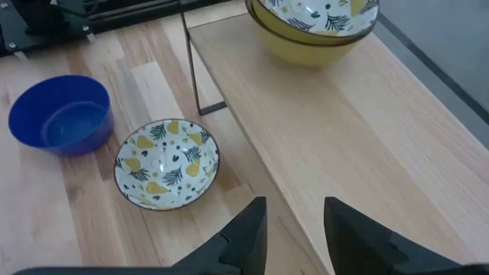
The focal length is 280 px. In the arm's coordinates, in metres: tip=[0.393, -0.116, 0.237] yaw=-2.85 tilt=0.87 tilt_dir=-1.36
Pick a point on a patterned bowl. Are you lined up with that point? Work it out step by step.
Patterned bowl: pixel (166, 164)
Where the gripper would land, going straight down: (270, 255)
Gap right in the image ≈ -0.124 m
Gap up in the image ≈ 0.137 m
Image right, in the arm's axes = (cos(yaw), sin(yaw)) = (cos(-2.85), sin(-2.85)) = (-0.958, -0.287)
Image up, in the arm's axes = (-sin(yaw), cos(yaw)) = (0.287, -0.958)
Move = gap right × image right + gap up × image up = -0.124 × (-0.958, -0.287) + 0.137 × (0.287, -0.958) = (0.158, -0.096) m
Target = tip + move = (0.393, -0.116) + (0.158, -0.096) = (0.551, -0.212) m
Length of the move = √(0.158² + (-0.096)²) = 0.185 m
Lined up (within 0.02 m)? 0.185 ≥ 0.02, so no
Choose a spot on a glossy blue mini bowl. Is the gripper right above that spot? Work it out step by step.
Glossy blue mini bowl: pixel (61, 121)
Where the gripper would land, going straight down: (270, 255)
Gap right in the image ≈ -0.288 m
Gap up in the image ≈ 0.205 m
Image right, in the arm's axes = (cos(yaw), sin(yaw)) = (cos(-2.85), sin(-2.85)) = (-0.958, -0.287)
Image up, in the arm's axes = (-sin(yaw), cos(yaw)) = (0.287, -0.958)
Move = gap right × image right + gap up × image up = -0.288 × (-0.958, -0.287) + 0.205 × (0.287, -0.958) = (0.335, -0.114) m
Target = tip + move = (0.393, -0.116) + (0.335, -0.114) = (0.728, -0.230) m
Length of the move = √(0.335² + (-0.114)²) = 0.354 m
Lined up (within 0.02 m)? 0.354 ≥ 0.02, so no
